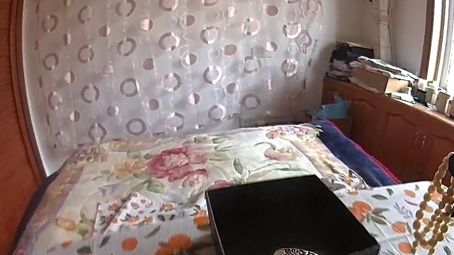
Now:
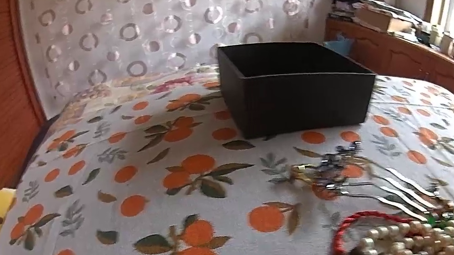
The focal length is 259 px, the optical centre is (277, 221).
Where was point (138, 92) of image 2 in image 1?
[135, 161]
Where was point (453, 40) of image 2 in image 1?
[449, 97]
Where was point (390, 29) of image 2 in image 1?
[387, 90]
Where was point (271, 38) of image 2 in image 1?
[269, 99]
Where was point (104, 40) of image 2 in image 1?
[104, 93]
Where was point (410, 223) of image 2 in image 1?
out of view
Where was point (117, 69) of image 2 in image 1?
[116, 125]
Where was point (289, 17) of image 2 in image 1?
[287, 78]
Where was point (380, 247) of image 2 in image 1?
out of view
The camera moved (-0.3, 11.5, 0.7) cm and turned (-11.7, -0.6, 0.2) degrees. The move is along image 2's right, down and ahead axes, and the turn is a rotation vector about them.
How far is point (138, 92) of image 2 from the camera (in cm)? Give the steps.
In image 1: (135, 161)
Lens distortion: too large to triangulate
Estimated depth ~ 93.5 cm
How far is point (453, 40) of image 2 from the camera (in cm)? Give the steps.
In image 1: (449, 97)
Lens distortion: too large to triangulate
Estimated depth ~ 103.4 cm
